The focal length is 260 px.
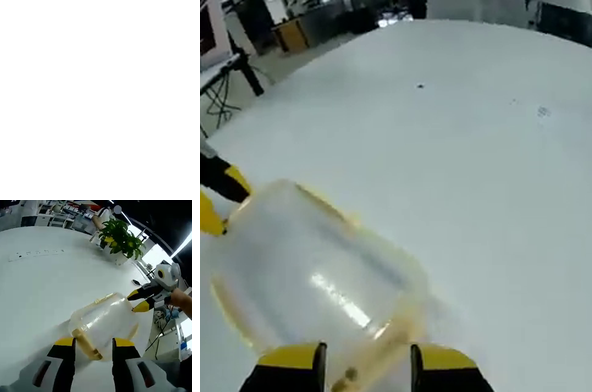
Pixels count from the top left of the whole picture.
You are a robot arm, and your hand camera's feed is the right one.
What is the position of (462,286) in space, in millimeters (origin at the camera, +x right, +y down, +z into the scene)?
(56, 72, 199)

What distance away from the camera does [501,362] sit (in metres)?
0.151

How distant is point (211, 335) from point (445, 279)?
0.255 m

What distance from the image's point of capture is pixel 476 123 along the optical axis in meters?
0.337

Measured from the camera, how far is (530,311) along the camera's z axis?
17.2 cm

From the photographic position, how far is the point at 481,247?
0.219 m

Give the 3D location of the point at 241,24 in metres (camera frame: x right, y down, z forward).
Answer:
(-2.966, -3.728, 3.800)

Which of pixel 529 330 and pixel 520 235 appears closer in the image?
pixel 529 330

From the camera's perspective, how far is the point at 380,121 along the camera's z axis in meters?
0.384

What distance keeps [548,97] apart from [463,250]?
1.092ft

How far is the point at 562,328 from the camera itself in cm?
15.6

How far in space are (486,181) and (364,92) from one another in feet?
1.031

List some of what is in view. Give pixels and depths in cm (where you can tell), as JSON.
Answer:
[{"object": "clear container", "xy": [309, 276]}, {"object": "yellow latch", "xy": [370, 368]}, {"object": "white counter", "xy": [547, 180], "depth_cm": 25.3}]

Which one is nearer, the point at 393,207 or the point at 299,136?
the point at 393,207

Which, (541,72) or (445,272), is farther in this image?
(541,72)

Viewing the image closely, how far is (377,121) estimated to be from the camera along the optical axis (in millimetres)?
385

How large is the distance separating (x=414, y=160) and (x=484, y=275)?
0.526ft

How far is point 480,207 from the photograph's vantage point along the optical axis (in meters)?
0.247
